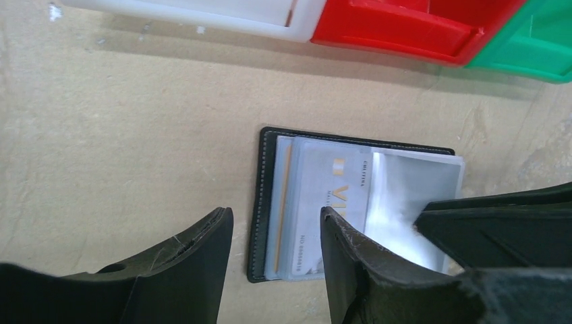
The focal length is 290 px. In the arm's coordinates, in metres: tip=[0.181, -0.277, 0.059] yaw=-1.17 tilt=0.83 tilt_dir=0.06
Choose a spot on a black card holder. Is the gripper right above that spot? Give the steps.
Black card holder: at (270, 133)
Spot straight below the gripper: (255, 199)
Error right in the picture ≈ 0.010 m
Error up in the picture ≈ 0.042 m
Picture right, in the arm's axes = (cos(yaw), sin(yaw)) = (cos(-1.17), sin(-1.17)) = (0.390, -0.921)
Picture up, in the arm's axes = (-sin(yaw), cos(yaw)) = (0.921, 0.390)
Move = error right × picture right + error up × picture up = 0.010 × (0.390, -0.921) + 0.042 × (0.921, 0.390) = (0.043, 0.007) m
Target = tip + move = (0.181, -0.277) + (0.043, 0.007) = (0.224, -0.270) m
Length of the move = √(0.043² + 0.007²) = 0.044 m
Lined up (within 0.02 m)? 0.044 ≥ 0.02, so no
